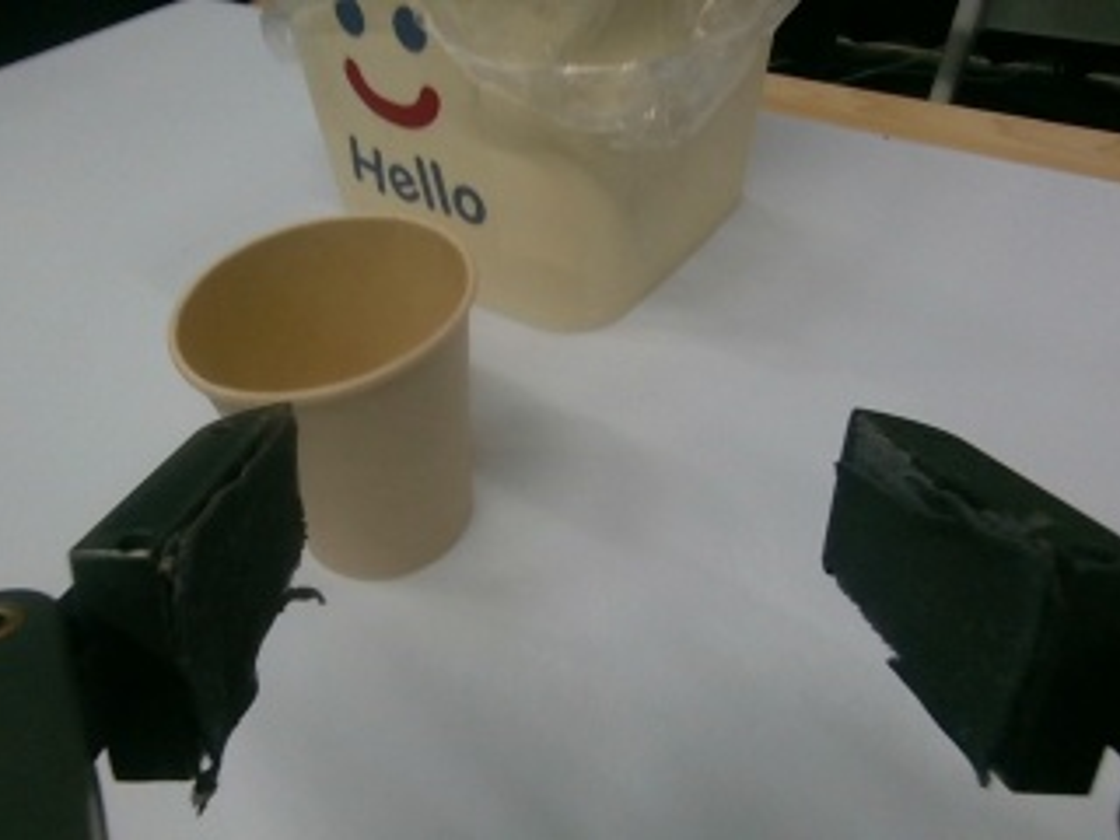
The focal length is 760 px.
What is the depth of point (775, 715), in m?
0.181
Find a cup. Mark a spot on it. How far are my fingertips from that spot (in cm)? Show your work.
Where the fingertips would meet: pixel (548, 477), depth ≈ 11.2 cm
Cup: pixel (323, 323), depth ≈ 22.0 cm
Forward = object depth − fingertip depth = 22.0 − 11.2 = 10.8 cm
Right of the fingertips ≈ -5.6 cm
Down from the fingertips ≈ -3.7 cm
Distance = √(forward² + right² + down²) = √(10.8² + (-5.6)² + (-3.7)²) = 12.7 cm
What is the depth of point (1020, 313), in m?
0.274
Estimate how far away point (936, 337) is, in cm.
26.9
